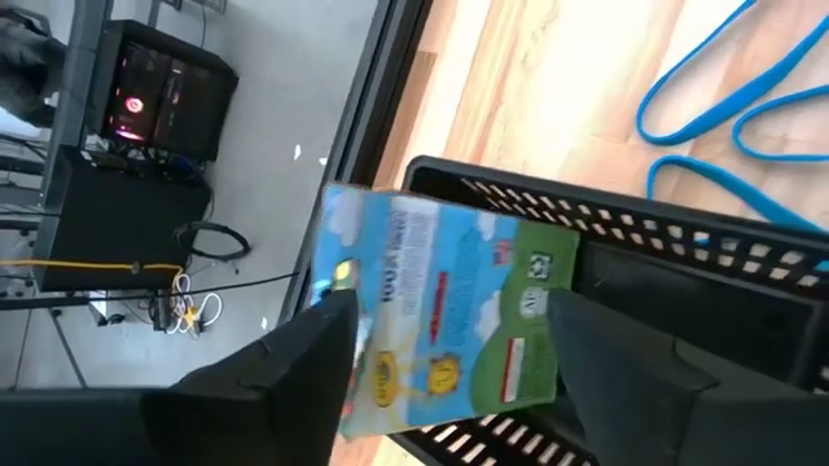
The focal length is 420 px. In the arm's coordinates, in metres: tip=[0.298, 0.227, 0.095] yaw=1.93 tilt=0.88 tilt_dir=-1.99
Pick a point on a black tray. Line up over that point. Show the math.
Black tray: at (622, 221)
Where the gripper would land: (582, 317)
Gap right in the image ≈ 0.028 m
Gap up in the image ≈ 0.030 m
Image right, in the arm's axes = (cos(yaw), sin(yaw)) = (cos(1.93), sin(1.93)) = (-0.352, 0.936)
Image up, in the arm's axes = (-sin(yaw), cos(yaw)) = (-0.936, -0.352)
Move = gap right * image right + gap up * image up = 0.028 * (-0.352, 0.936) + 0.030 * (-0.936, -0.352) = (-0.038, 0.016) m
Goal = tip + move = (0.298, 0.227) + (-0.038, 0.016) = (0.260, 0.243) m
Distance to move = sqrt((-0.038)^2 + 0.016^2) = 0.041 m
Lined up before moving (within 0.02 m)? 0.041 >= 0.02, so no
